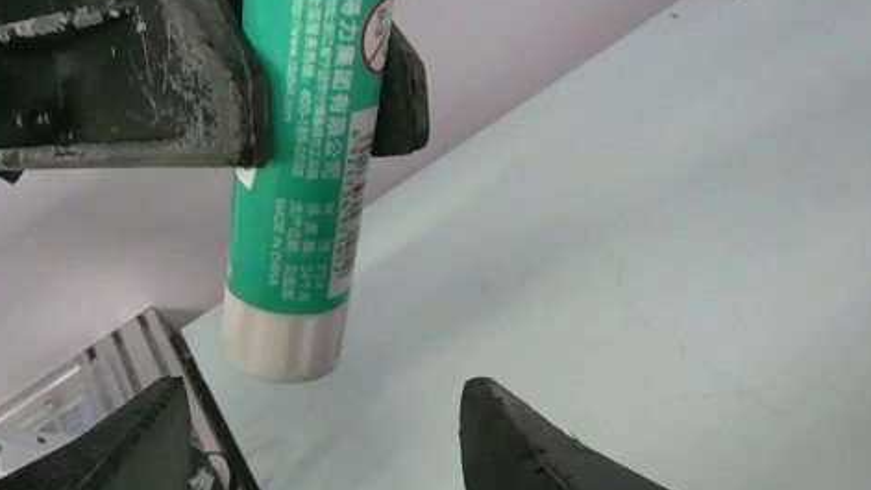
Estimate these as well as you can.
### For alignment with the glue stick near (311, 98), what lateral step should the arm take in metres? Answer in JSON. Count left as positive.
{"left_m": 0.001}

